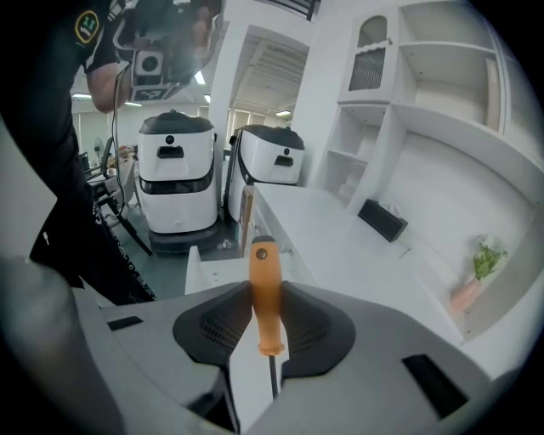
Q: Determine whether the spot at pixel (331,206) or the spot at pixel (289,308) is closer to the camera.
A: The spot at pixel (289,308).
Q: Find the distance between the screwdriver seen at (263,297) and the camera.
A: Approx. 10.3 centimeters.
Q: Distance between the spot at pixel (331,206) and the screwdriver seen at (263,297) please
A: Approx. 58.0 centimeters.
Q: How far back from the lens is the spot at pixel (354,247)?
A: Approx. 35.8 centimeters.
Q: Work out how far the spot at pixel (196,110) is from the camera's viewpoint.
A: Approx. 298.4 centimeters.
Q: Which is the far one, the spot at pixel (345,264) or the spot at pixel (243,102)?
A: The spot at pixel (243,102).
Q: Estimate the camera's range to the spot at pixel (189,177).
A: Approx. 73.0 centimeters.
